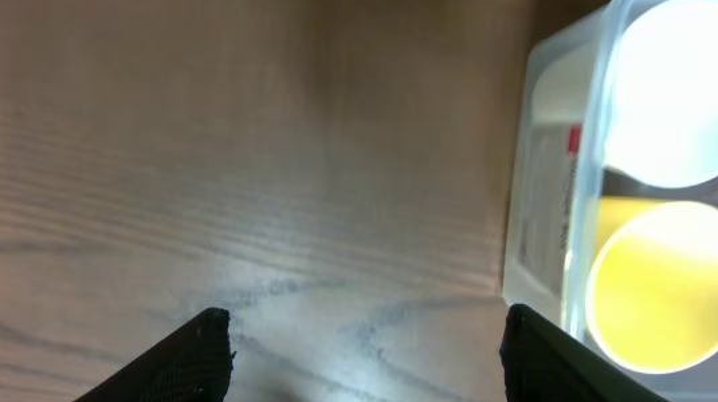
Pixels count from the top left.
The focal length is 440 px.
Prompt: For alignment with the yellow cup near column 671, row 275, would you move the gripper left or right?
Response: Right

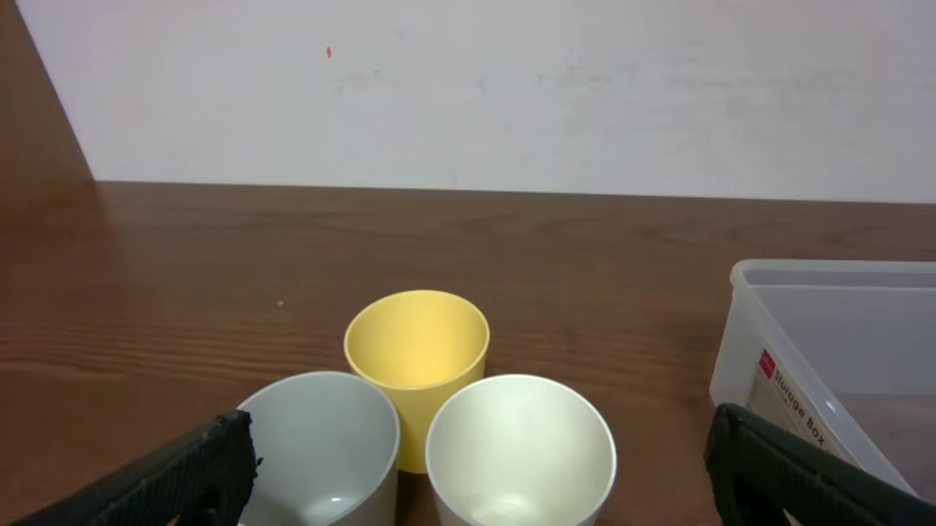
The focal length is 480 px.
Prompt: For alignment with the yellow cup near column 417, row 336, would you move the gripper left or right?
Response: Left

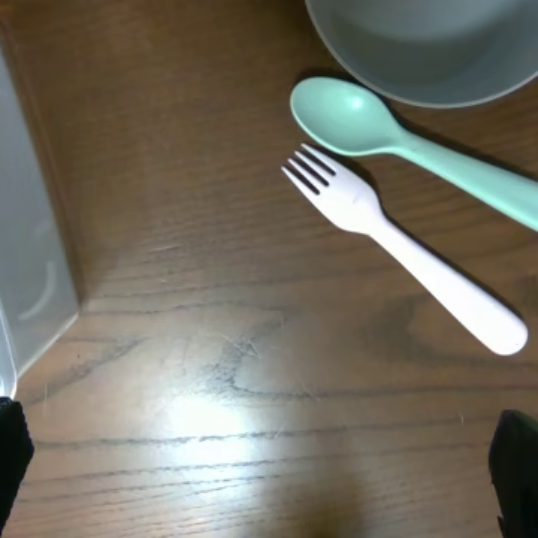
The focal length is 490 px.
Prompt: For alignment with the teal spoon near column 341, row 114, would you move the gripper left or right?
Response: Right

